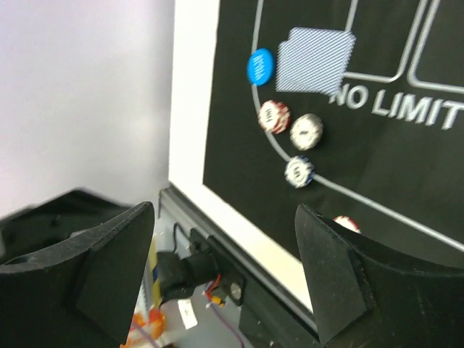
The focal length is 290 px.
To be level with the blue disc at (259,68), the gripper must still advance 30.0 centimetres.
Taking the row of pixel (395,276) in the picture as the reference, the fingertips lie above it.
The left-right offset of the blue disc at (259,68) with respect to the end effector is 4.6 centimetres to the right.
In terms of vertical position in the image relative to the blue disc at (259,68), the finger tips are further down.
